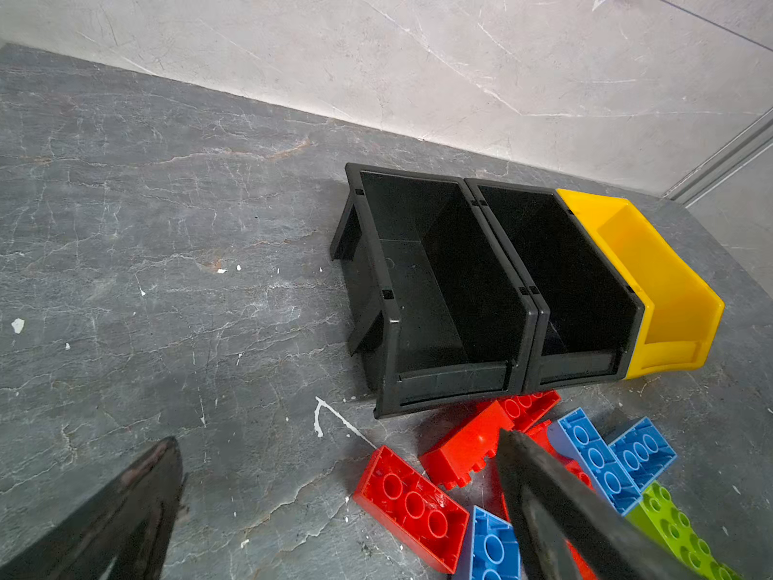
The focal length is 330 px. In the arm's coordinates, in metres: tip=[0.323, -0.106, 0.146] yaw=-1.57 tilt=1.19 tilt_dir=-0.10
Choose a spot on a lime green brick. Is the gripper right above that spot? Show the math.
Lime green brick: pixel (659, 518)
Where the gripper would land: (284, 522)
Gap right in the picture ≈ 0.276 m
Gap up in the picture ≈ 0.007 m
Picture right, in the arm's axes = (cos(yaw), sin(yaw)) = (cos(-1.57), sin(-1.57)) = (0.001, -1.000)
Picture up, in the arm's axes = (-sin(yaw), cos(yaw)) = (1.000, 0.001)
Move = gap right × picture right + gap up × picture up = 0.276 × (0.001, -1.000) + 0.007 × (1.000, 0.001) = (0.007, -0.276) m
New position = tip + move = (0.323, -0.106) + (0.007, -0.276) = (0.330, -0.382) m
Length of the move = √(0.007² + (-0.276)²) = 0.276 m
Lined up (within 0.02 m)? 0.276 ≥ 0.02, so no
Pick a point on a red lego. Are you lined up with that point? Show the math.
Red lego: pixel (427, 520)
Where the gripper would land: (284, 522)
Gap right in the picture ≈ 0.081 m
Gap up in the picture ≈ 0.001 m
Picture right, in the arm's axes = (cos(yaw), sin(yaw)) = (cos(-1.57), sin(-1.57)) = (0.001, -1.000)
Picture up, in the arm's axes = (-sin(yaw), cos(yaw)) = (1.000, 0.001)
Move = gap right × picture right + gap up × picture up = 0.081 × (0.001, -1.000) + 0.001 × (1.000, 0.001) = (0.001, -0.081) m
New position = tip + move = (0.323, -0.106) + (0.001, -0.081) = (0.324, -0.187) m
Length of the move = √(0.001² + (-0.081)²) = 0.081 m
Lined up (within 0.02 m)? 0.081 ≥ 0.02, so no
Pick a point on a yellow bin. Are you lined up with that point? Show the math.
Yellow bin: pixel (684, 307)
Where the gripper would land: (284, 522)
Gap right in the picture ≈ 0.385 m
Gap up in the picture ≈ 0.171 m
Picture right, in the arm's axes = (cos(yaw), sin(yaw)) = (cos(-1.57), sin(-1.57)) = (0.001, -1.000)
Picture up, in the arm's axes = (-sin(yaw), cos(yaw)) = (1.000, 0.001)
Move = gap right × picture right + gap up × picture up = 0.385 × (0.001, -1.000) + 0.171 × (1.000, 0.001) = (0.171, -0.385) m
New position = tip + move = (0.323, -0.106) + (0.171, -0.385) = (0.494, -0.491) m
Length of the move = √(0.171² + (-0.385)²) = 0.421 m
Lined up (within 0.02 m)? 0.421 ≥ 0.02, so no
